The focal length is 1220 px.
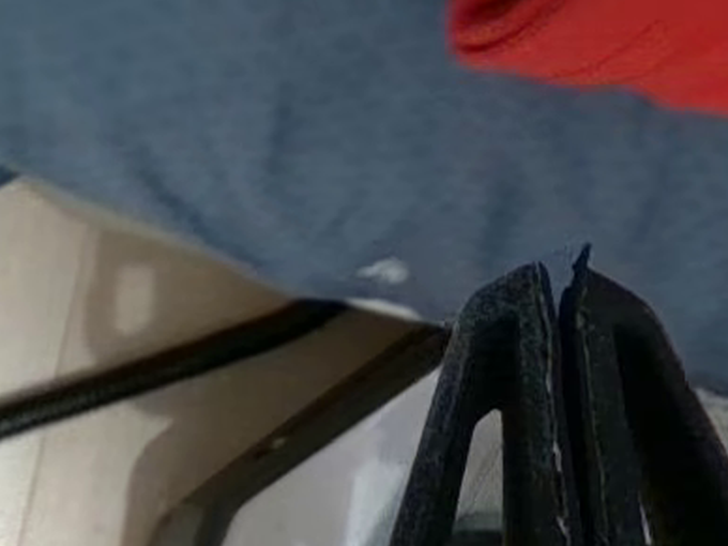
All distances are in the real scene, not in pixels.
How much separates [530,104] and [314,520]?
334 millimetres

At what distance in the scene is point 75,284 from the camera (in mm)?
745

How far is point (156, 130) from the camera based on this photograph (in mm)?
245

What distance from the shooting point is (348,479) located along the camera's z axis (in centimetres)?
53.3

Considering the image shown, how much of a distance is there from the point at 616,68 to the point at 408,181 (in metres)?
0.066

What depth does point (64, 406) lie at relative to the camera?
0.740 meters

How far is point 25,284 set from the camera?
73.8 cm

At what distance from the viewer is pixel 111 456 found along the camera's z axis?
0.757m

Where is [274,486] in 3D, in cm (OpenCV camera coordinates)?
(-3.8, 9.5, 53.3)

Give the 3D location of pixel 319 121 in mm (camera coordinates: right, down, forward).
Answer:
(-8, -28, 236)

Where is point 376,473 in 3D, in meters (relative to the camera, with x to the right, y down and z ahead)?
(0.006, 0.090, 0.536)

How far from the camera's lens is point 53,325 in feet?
2.441

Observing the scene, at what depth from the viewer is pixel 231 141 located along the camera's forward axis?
0.244m

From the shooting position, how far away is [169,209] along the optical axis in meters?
0.289
